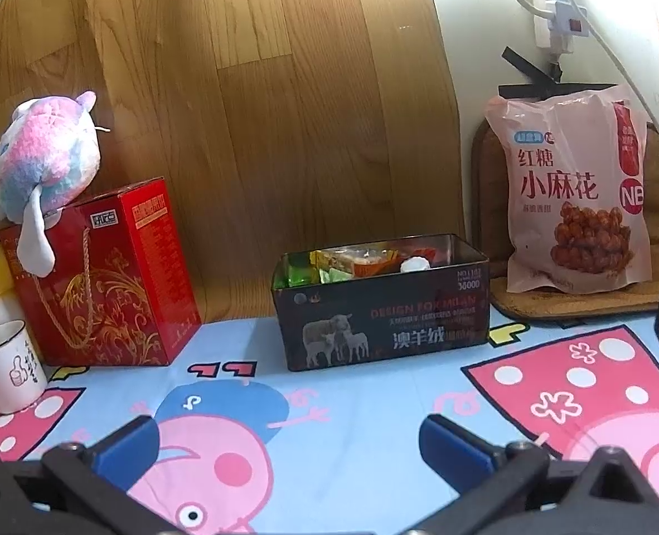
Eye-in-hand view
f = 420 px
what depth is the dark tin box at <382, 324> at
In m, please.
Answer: 0.375 metres.
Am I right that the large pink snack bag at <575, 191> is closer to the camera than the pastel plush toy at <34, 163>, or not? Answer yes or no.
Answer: No.
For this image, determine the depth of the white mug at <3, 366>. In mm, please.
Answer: 341 millimetres.
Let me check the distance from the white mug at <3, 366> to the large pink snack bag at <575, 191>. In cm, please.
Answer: 67.3 centimetres.
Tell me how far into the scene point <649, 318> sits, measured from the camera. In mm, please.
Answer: 370 millimetres.
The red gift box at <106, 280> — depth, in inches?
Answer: 15.7 inches.
